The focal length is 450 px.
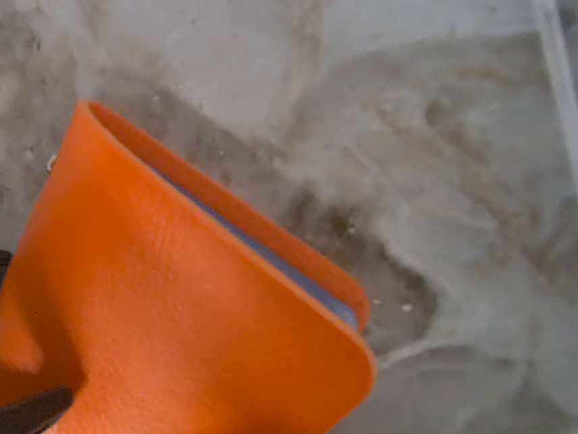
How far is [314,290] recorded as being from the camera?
0.09 meters

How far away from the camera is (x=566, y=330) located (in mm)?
92

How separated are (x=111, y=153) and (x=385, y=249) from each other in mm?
55

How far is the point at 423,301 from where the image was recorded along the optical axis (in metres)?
0.09

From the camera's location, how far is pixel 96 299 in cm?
8.7

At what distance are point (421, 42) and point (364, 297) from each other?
43 millimetres

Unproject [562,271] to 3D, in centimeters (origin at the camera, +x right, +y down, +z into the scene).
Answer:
(4.5, 0.9, 9.1)

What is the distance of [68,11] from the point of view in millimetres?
93

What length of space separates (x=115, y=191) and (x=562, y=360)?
8.6 centimetres

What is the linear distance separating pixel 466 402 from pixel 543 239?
31mm

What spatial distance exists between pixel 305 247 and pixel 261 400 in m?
0.03

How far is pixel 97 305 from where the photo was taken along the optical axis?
0.284 feet

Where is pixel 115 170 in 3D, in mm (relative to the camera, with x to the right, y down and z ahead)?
(-33, -8, 83)

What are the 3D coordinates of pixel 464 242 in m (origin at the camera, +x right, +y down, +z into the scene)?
(0.030, 0.005, 0.092)

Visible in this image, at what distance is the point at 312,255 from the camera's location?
9.3cm

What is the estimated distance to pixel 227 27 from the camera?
0.09 m

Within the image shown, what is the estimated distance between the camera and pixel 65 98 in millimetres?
96

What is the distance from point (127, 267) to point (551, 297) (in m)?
0.08
